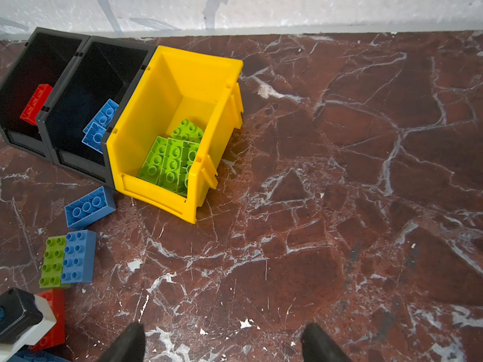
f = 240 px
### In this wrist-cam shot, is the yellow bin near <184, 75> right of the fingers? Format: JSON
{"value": false}

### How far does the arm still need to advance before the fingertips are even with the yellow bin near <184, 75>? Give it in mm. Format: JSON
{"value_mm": 294}

